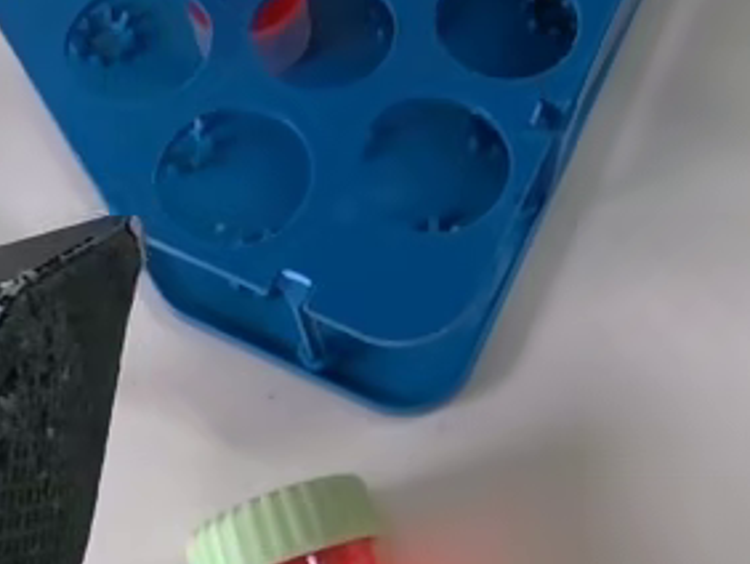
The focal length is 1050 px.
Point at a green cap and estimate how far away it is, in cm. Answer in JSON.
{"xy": [285, 533], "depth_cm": 17.0}
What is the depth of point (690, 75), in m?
0.244
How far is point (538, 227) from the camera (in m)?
0.223
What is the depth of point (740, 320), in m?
0.215
